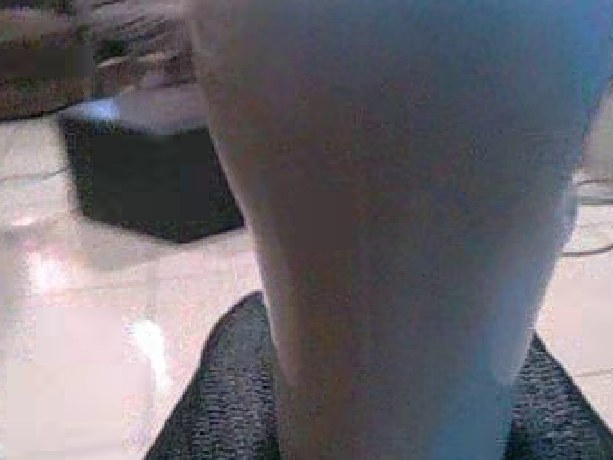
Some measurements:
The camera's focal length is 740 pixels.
real distance the spot at (173, 450) to the spot at (204, 441) (inches) ... 0.1
the spot at (252, 453) camera distance (inches) ... 2.4
measured depth of the spot at (173, 450) (inches) ... 2.4
distance the spot at (239, 412) to the spot at (522, 396) (inches) ... 1.0
distance from camera to the spot at (239, 412) (inches) ... 2.5
the spot at (522, 396) camera distance (inches) ... 2.6
camera-to-spot at (204, 441) distance (inches) ... 2.4
